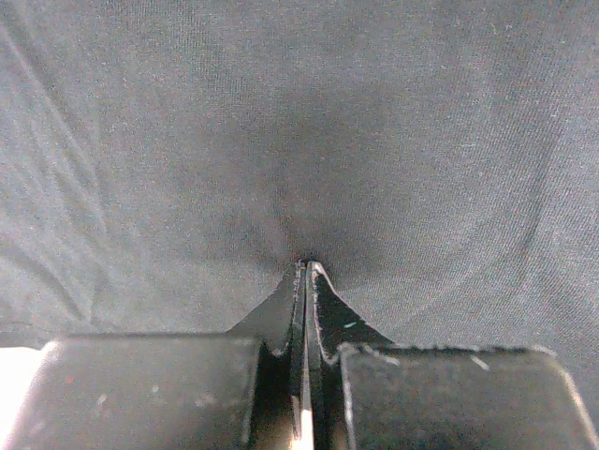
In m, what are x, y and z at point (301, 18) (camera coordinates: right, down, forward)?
(-0.001, -0.058, 0.101)

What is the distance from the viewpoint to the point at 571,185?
10.7 cm

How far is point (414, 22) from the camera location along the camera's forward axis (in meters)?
0.095

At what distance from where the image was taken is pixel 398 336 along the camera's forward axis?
0.158 m

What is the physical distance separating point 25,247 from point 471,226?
8.47 inches

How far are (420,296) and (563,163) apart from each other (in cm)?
6.7

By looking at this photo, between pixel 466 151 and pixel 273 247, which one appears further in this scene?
pixel 273 247

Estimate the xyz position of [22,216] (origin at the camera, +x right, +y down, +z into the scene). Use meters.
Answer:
(-0.139, -0.005, 0.178)

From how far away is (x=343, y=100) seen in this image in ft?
0.362

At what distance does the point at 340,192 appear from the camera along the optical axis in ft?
0.418

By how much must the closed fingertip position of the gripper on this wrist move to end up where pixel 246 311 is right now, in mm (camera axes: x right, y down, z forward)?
(-28, 22, 25)

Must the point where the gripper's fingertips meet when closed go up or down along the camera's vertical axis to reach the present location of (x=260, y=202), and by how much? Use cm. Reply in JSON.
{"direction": "up", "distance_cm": 2.8}

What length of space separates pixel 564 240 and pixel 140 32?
151 mm

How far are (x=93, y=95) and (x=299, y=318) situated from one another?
4.35 inches

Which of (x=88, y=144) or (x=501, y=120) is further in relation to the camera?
(x=88, y=144)

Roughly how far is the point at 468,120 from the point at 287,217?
6.9 centimetres

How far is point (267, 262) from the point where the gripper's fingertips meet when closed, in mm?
17

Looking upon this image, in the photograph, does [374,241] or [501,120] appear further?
[374,241]

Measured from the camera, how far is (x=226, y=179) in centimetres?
13.6

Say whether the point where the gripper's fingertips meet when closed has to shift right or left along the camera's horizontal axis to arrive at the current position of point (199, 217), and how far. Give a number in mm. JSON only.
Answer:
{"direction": "left", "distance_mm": 44}

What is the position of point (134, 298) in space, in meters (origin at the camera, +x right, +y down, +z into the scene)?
(-0.089, 0.038, 0.191)

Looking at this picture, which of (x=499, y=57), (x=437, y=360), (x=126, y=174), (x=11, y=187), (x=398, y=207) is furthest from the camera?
(x=11, y=187)

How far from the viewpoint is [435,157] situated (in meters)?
0.112

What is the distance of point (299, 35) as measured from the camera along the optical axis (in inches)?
4.07

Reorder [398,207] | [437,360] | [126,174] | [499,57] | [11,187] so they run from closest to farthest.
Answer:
[437,360] → [499,57] → [398,207] → [126,174] → [11,187]

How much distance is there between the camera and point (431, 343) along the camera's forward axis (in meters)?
0.034

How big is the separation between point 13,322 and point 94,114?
0.187 m
